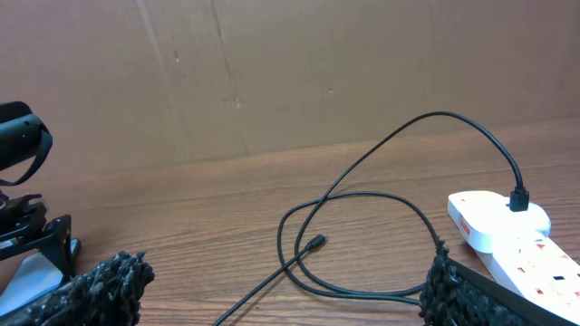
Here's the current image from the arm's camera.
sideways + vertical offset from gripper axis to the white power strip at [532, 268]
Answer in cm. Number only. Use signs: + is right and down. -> (21.3, 12.0)
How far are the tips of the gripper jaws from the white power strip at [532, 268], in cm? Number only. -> 27.4
